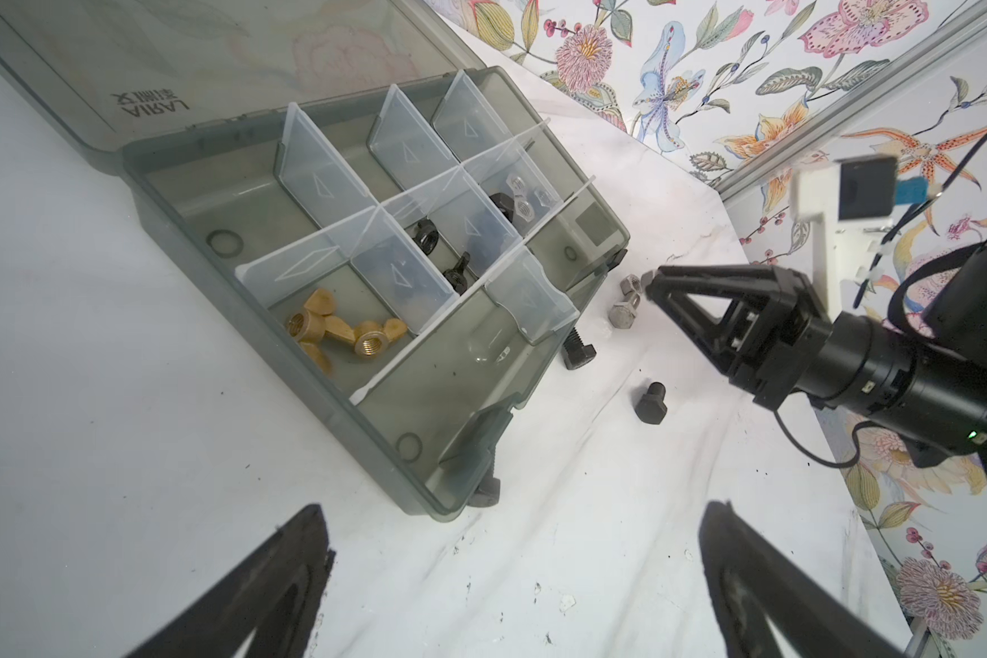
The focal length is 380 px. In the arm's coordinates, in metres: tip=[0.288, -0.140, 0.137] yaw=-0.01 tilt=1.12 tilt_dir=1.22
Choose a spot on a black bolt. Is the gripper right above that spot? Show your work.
Black bolt: pixel (651, 409)
Spot straight below the gripper: (357, 544)
Error right in the image: about 0.232 m
Error up in the image: about 0.100 m
Image right, in the arm's axes = (cos(yaw), sin(yaw)) = (cos(-0.01), sin(-0.01)) = (1.000, -0.010)
Image up, in the arm's axes = (-sin(yaw), cos(yaw)) = (0.010, 1.000)
Move = error right * image right + error up * image up = 0.232 * (1.000, -0.010) + 0.100 * (0.010, 1.000) = (0.233, 0.098) m
Target = tip + move = (0.288, -0.140) + (0.233, 0.098) = (0.521, -0.042) m
Length of the move = sqrt(0.233^2 + 0.098^2) = 0.253 m
Lined up (within 0.02 m)? 0.253 >= 0.02, so no
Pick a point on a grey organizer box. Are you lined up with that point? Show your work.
Grey organizer box: pixel (319, 179)
Spot straight below the gripper: (357, 544)
Error right in the image: about -0.066 m
Error up in the image: about 0.161 m
Image right, in the arm's axes = (cos(yaw), sin(yaw)) = (cos(-0.01), sin(-0.01)) = (1.000, -0.010)
Image up, in the arm's axes = (-sin(yaw), cos(yaw)) = (0.010, 1.000)
Move = error right * image right + error up * image up = -0.066 * (1.000, -0.010) + 0.161 * (0.010, 1.000) = (-0.064, 0.162) m
Target = tip + move = (0.288, -0.140) + (-0.064, 0.162) = (0.224, 0.022) m
Length of the move = sqrt((-0.064)^2 + 0.162^2) = 0.174 m
Lined up (within 0.02 m)? 0.174 >= 0.02, so no
